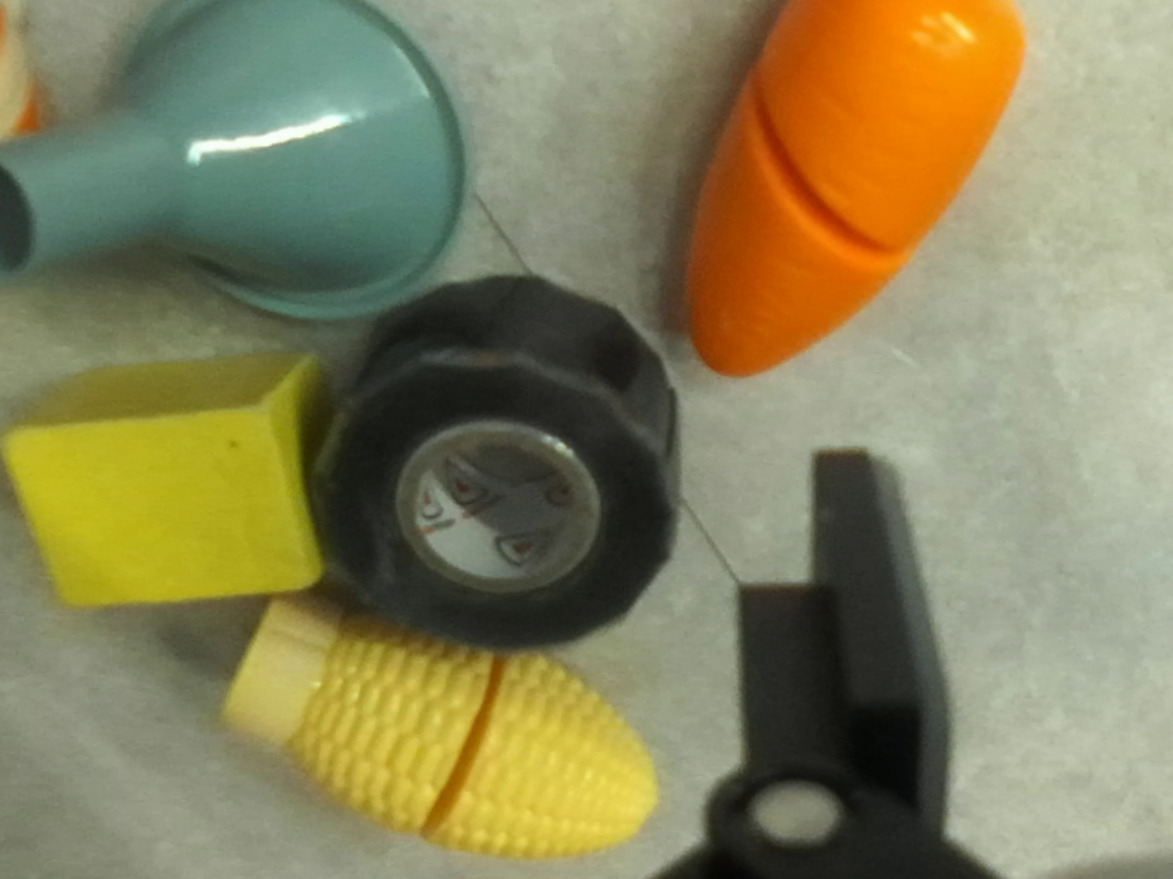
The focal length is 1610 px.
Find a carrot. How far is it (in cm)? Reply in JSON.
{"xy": [867, 114], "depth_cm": 21.4}
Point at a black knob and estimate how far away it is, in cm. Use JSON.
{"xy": [502, 484], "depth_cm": 24.7}
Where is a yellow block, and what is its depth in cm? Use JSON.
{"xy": [172, 508], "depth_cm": 24.1}
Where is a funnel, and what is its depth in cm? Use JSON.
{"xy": [309, 141], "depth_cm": 22.3}
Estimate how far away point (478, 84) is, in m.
0.243
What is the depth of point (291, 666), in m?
0.265
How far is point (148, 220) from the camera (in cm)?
21.1
